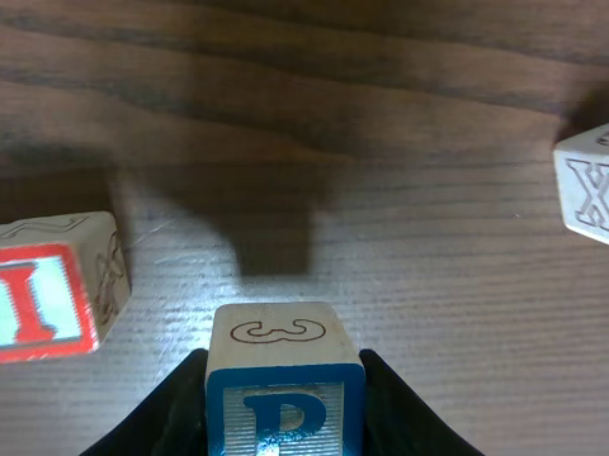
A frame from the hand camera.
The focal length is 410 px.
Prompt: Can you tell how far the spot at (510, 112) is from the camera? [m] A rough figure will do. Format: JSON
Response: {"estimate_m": 0.13}

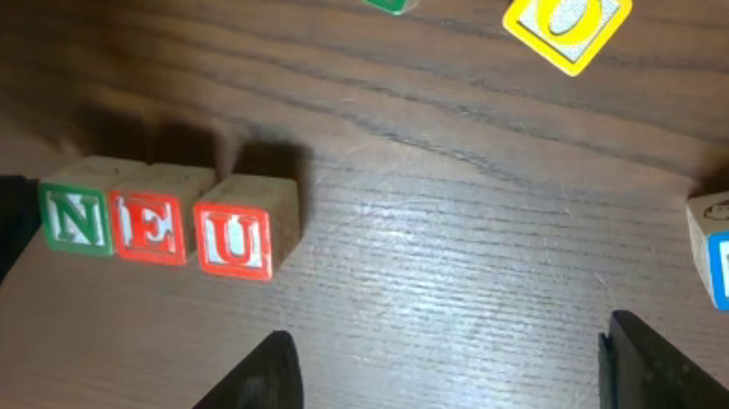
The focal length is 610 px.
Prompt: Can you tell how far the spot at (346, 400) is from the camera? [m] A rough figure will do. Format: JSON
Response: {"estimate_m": 0.30}

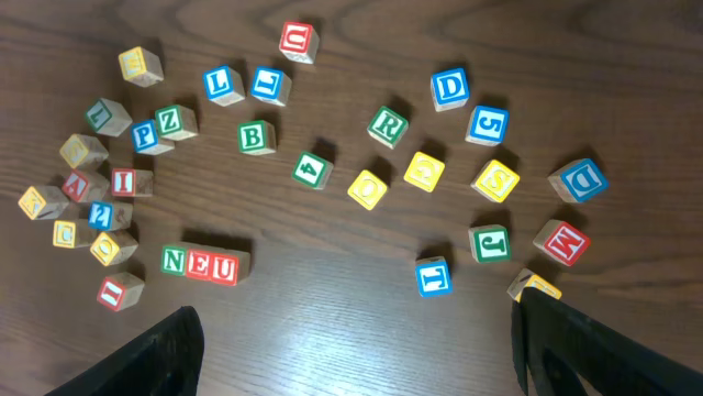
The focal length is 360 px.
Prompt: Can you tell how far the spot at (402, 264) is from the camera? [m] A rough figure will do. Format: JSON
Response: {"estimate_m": 0.37}

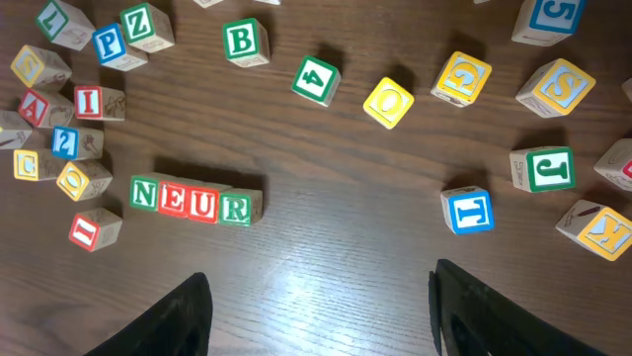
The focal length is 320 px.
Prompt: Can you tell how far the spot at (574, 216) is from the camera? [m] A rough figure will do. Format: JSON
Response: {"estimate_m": 0.25}

